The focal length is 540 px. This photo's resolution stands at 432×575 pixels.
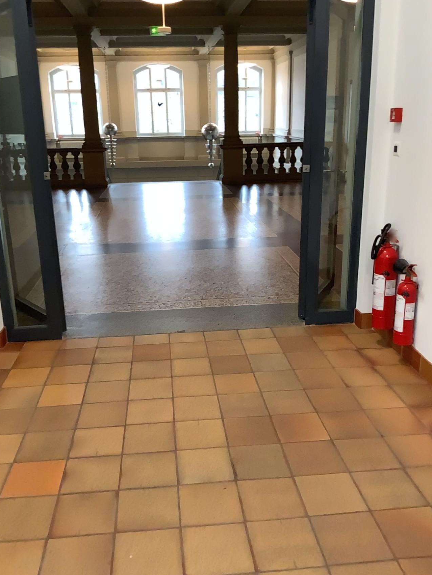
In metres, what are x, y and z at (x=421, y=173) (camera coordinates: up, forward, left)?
(0.66, 3.12, -1.19)

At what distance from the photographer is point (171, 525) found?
2.11 m

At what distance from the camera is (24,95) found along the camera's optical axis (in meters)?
3.70

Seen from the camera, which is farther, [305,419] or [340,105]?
[340,105]

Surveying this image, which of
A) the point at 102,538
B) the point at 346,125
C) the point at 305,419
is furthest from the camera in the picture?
the point at 346,125

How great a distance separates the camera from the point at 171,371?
3.36 metres

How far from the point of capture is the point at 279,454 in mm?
2545

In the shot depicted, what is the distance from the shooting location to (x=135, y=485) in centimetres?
234

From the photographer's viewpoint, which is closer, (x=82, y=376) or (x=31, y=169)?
(x=82, y=376)

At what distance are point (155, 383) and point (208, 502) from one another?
1.07 m

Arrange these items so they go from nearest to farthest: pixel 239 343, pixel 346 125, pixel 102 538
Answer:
pixel 102 538 → pixel 239 343 → pixel 346 125

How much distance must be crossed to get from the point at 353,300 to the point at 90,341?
1.98 metres

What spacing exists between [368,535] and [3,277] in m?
2.76

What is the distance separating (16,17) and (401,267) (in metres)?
2.91

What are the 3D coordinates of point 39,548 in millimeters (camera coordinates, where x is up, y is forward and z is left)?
(-963, 2012, 652)

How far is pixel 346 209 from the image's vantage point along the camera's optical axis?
4.43 m

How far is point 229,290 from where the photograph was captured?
192 inches

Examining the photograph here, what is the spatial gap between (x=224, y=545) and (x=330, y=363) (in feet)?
5.45

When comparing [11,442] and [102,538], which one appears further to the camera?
[11,442]

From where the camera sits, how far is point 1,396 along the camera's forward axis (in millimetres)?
3077

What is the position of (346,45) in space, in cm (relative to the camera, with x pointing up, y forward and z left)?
(192, 421, -103)

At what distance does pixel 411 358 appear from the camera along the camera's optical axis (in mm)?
3376

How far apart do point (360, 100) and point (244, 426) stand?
2344mm
